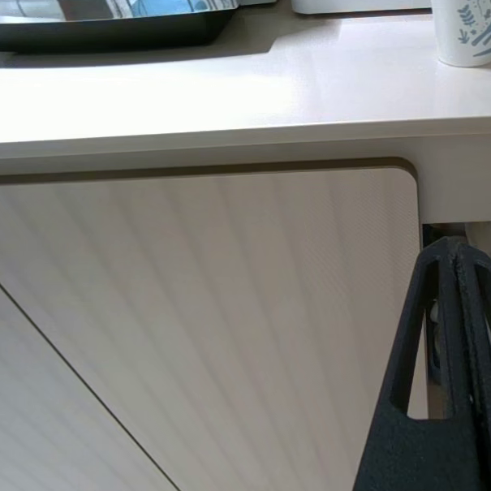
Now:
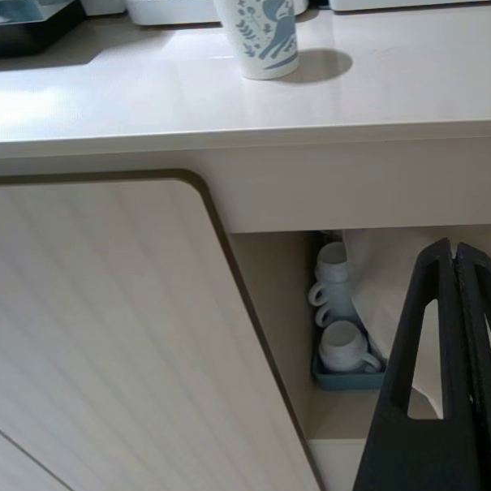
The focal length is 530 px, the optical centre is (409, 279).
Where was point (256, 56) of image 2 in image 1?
[469, 42]
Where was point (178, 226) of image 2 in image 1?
[383, 216]
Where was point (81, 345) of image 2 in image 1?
[239, 339]
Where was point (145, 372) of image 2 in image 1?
[296, 366]
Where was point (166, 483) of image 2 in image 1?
[277, 480]
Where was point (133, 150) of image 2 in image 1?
[358, 137]
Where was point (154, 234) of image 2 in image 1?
[356, 223]
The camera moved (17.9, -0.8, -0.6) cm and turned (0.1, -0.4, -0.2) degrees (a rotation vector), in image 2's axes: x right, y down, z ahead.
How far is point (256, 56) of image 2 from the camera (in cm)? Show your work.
In image 1: (469, 42)
Lens distortion: small
With the camera's turn undone = (469, 42) rotated by (-0.1, 0.4, 0.2) degrees = (474, 43)
Parallax in x = 474 - 256 = 218 px
Pixels from centre = 474 - 409 = 65 px
Depth = (focal length * move right - pixels from centre * move ahead) / parallax = (530 * 17.9 - 65 * (-0.6)) / 218 = (9487 - (-39)) / 218 = 9526 / 218 = 43.7 cm
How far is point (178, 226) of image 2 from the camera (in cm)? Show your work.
In image 1: (383, 216)
Lens distortion: small
With the camera's turn undone = (383, 216) rotated by (-0.1, 0.4, 0.2) degrees = (387, 217)
Parallax in x = 387 - 178 = 209 px
Pixels from centre = 387 - 409 = -22 px
Depth = (focal length * move right - pixels from centre * move ahead) / parallax = (530 * 17.9 - (-22) * (-0.6)) / 209 = (9487 - 13.2) / 209 = 9473.8 / 209 = 45.3 cm
